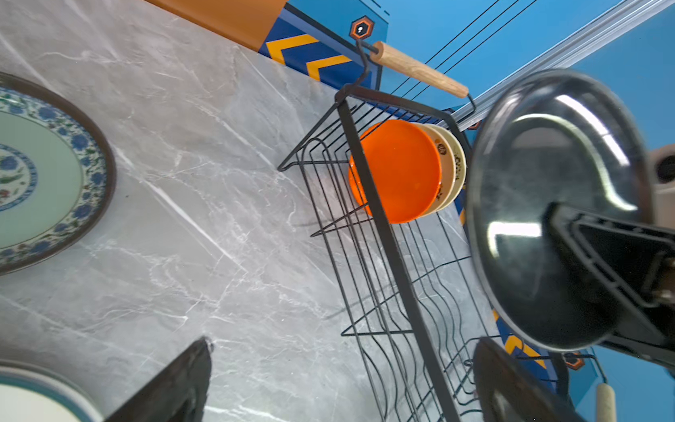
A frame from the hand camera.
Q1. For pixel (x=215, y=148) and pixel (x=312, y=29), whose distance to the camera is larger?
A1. pixel (x=312, y=29)

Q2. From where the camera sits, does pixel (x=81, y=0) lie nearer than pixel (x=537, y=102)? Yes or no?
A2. no

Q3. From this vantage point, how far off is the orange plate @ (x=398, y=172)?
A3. 43.1 centimeters

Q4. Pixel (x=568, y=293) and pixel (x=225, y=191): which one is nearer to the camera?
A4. pixel (x=568, y=293)

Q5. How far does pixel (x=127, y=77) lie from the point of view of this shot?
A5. 29.2 centimeters

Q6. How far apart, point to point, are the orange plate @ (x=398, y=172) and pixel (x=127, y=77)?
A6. 36.0 centimeters

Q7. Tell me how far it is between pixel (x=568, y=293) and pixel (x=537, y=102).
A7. 11.1 centimeters

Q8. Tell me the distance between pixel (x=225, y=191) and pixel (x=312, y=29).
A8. 30.7 centimeters

